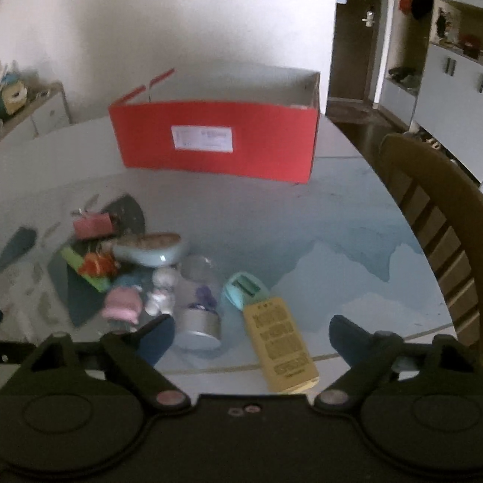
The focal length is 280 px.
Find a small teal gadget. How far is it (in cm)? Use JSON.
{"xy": [246, 292], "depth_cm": 21.3}
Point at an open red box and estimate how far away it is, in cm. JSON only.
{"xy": [214, 137], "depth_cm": 30.6}
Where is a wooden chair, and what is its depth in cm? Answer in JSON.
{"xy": [456, 237], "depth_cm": 34.1}
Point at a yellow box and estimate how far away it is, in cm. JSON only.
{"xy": [281, 345], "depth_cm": 17.2}
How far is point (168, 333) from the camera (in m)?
0.124
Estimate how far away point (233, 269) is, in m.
0.252
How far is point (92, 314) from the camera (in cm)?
21.6
